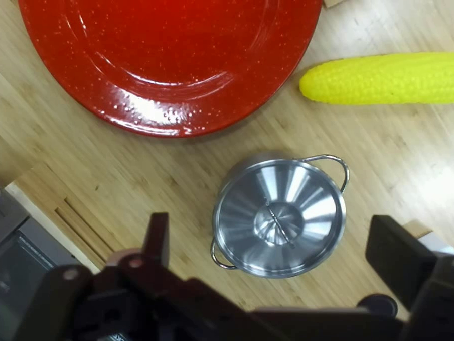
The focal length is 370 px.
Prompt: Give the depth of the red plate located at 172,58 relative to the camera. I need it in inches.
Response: 13.4 inches

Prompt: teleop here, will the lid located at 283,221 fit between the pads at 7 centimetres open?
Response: no

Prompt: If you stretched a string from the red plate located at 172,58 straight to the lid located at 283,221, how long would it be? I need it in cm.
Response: 18.1 centimetres

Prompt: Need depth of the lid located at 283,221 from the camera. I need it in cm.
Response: 33.1 centimetres

